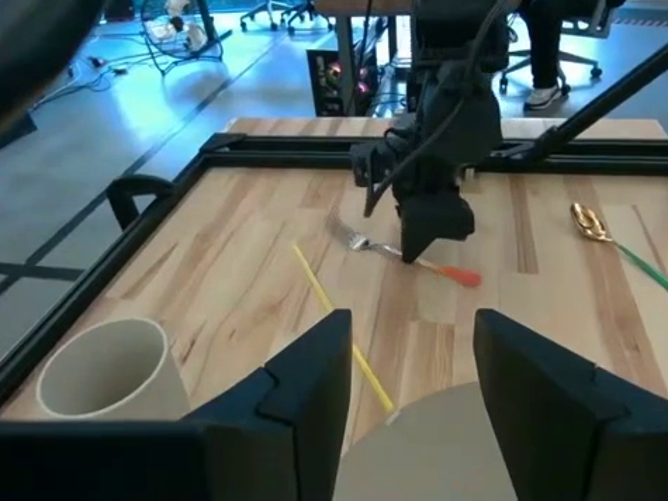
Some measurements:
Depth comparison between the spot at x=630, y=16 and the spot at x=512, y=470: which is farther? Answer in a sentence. Between the spot at x=512, y=470 and the spot at x=630, y=16, the one that lies farther from the camera is the spot at x=630, y=16.
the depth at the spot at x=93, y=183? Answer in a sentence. The camera sees the spot at x=93, y=183 at a depth of 269 cm.
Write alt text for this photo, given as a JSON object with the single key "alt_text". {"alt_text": "A robot wrist camera view of a wooden table with utensils, a cup and a yellow stick, with another robot arm reaching in."}
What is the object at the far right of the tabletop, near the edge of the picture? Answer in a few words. A gold spoon with a green handle
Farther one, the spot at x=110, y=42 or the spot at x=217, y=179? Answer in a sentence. As for the spot at x=110, y=42 and the spot at x=217, y=179, the farther away is the spot at x=110, y=42.
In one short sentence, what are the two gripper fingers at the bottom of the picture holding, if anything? The gripper fingers are open and not holding anything.
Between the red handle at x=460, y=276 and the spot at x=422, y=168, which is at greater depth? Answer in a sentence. In terms of distance to the camera, between the red handle at x=460, y=276 and the spot at x=422, y=168 the larger belongs to the red handle at x=460, y=276.
